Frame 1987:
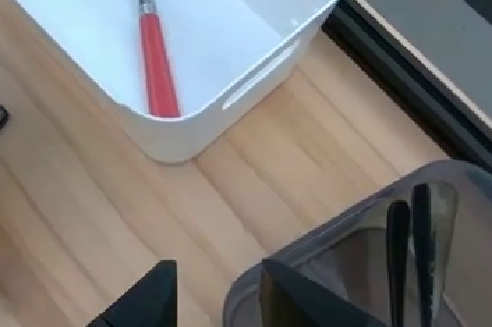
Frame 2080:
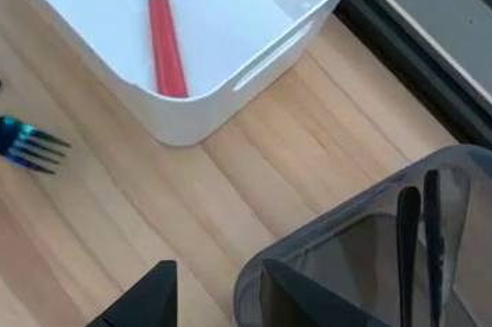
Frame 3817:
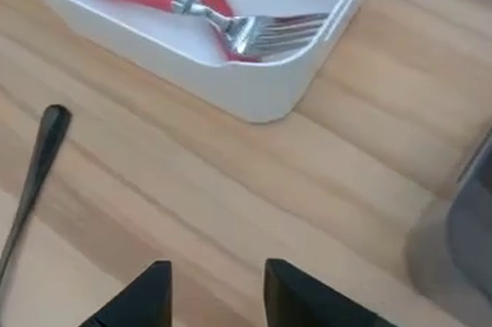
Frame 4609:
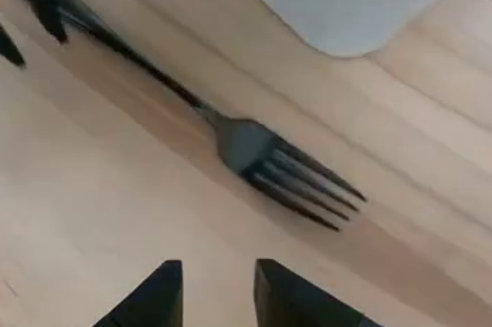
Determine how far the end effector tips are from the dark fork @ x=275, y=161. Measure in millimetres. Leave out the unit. 102
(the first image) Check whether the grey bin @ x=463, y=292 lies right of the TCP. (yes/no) Yes.
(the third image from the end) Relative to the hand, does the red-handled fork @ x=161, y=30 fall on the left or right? left
